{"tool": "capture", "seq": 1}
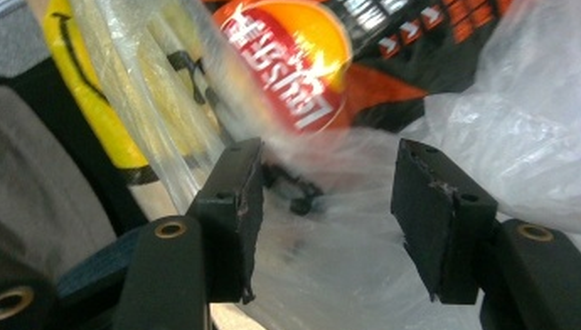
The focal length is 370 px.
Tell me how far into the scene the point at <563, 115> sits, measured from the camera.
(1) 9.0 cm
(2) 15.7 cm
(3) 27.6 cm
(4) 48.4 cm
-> (2) 15.7 cm
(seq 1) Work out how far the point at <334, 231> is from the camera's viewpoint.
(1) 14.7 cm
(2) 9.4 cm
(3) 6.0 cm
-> (1) 14.7 cm
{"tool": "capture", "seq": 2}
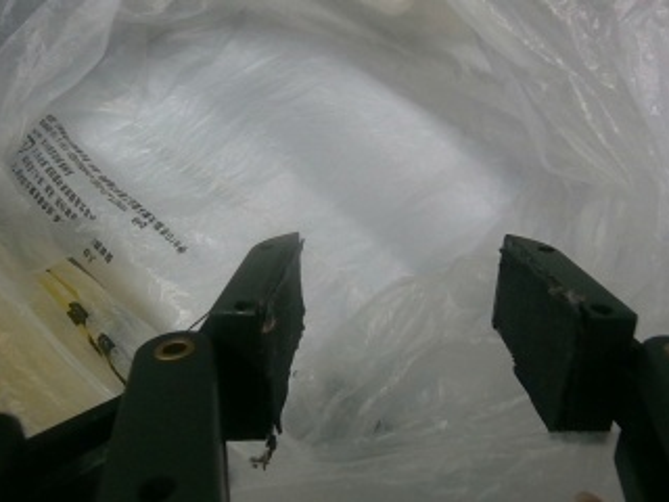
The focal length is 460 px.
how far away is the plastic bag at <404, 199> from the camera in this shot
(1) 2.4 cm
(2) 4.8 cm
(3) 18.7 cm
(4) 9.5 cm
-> (3) 18.7 cm
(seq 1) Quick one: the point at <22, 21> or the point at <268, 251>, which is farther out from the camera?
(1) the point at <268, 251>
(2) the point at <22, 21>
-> (2) the point at <22, 21>
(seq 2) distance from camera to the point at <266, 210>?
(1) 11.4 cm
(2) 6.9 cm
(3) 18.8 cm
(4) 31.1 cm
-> (3) 18.8 cm
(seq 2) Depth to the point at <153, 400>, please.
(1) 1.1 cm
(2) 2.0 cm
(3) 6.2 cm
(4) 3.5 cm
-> (3) 6.2 cm
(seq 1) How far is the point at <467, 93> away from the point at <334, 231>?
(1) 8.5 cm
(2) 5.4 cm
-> (1) 8.5 cm
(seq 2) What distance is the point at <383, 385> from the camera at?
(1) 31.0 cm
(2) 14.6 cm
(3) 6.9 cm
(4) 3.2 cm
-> (2) 14.6 cm
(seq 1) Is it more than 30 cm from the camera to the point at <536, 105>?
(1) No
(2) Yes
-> (1) No
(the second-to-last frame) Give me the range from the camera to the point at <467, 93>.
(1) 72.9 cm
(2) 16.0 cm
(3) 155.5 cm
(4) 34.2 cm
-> (2) 16.0 cm
